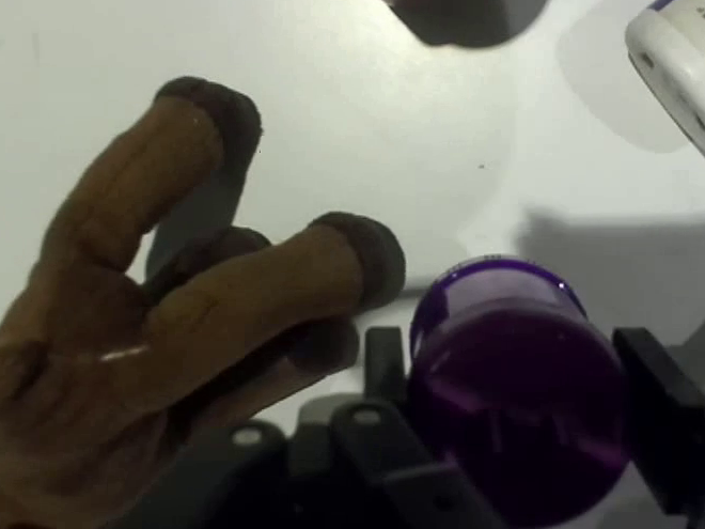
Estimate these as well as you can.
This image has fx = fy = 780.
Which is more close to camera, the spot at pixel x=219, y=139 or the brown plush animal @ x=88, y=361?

brown plush animal @ x=88, y=361

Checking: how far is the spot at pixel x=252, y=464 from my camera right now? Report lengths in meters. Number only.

0.110

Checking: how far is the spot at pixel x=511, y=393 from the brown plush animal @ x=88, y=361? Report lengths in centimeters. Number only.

11.0

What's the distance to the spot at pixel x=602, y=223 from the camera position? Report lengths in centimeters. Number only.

24.6

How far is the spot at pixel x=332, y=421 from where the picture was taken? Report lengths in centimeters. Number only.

12.4

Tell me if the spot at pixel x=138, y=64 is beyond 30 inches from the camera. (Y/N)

N.

